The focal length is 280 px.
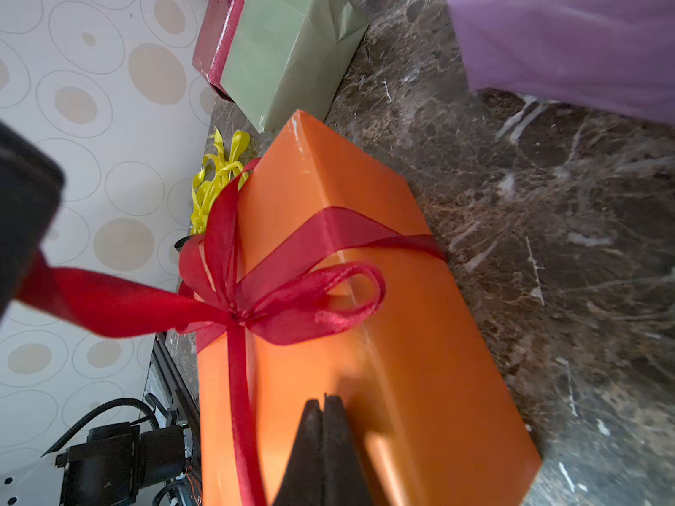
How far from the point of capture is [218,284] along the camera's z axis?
0.479ft

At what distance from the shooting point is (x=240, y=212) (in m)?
0.165

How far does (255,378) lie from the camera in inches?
5.09

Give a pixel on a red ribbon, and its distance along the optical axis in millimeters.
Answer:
(271, 302), 121 millimeters

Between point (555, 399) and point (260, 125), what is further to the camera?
point (260, 125)

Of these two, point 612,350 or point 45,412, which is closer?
point 612,350

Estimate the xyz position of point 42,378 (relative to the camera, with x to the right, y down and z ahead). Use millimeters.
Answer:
(-573, 227, 520)

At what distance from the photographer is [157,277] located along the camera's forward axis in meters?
0.624

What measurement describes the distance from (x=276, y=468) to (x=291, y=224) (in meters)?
0.092

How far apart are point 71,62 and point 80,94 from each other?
0.158 ft

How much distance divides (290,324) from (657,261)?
15.7 centimetres

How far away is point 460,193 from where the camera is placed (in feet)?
0.626

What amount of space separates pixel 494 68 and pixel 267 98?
19.7cm

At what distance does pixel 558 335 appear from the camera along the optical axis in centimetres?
14.7

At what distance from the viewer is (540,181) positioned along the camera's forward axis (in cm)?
16.1

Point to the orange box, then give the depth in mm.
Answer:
[402,350], 103 mm

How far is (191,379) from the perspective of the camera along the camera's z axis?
463mm

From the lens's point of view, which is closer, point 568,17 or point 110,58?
point 568,17

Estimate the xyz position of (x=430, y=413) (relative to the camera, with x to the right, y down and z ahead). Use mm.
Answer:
(31, 50, 97)
